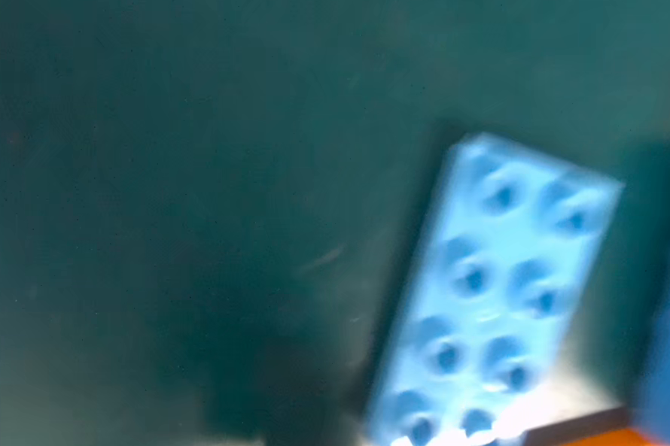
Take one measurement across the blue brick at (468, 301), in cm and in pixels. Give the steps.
Actual size: about 3.5 cm
Endpoints: (409, 280), (562, 336)
Apparent size = sqrt((562 - 409)^2 + (336 - 280)^2) = 163 px
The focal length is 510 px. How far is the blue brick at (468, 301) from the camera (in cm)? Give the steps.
Distance = focal length * actual size / apparent size = 510 * 3.5 / 163 = 11.0 cm
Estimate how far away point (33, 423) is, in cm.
11.2
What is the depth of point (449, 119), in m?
0.106
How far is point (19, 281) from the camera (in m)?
0.105
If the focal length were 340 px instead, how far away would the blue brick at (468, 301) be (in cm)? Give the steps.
Distance = focal length * actual size / apparent size = 340 * 3.5 / 163 = 7.3 cm
